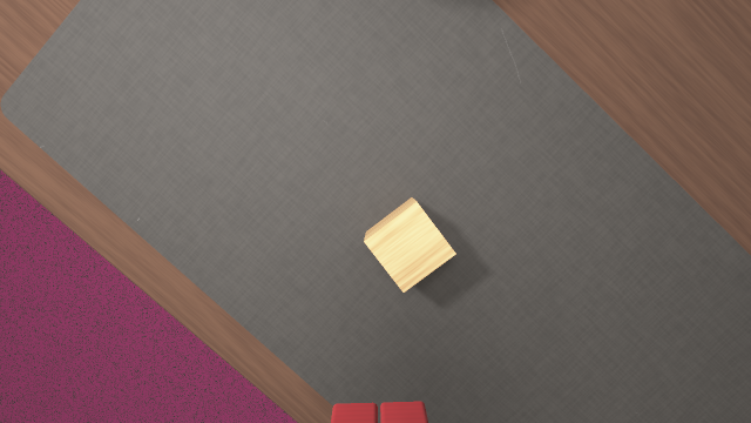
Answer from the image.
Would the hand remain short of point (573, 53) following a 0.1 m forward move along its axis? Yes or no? Yes.
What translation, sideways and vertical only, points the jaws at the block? 0.021 m right, 0.001 m up.
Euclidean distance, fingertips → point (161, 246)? 0.257 m.
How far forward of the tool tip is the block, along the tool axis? 0.163 m.
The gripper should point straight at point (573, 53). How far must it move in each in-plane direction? 0.134 m right, 0.122 m up.
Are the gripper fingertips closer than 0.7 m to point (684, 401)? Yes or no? Yes.
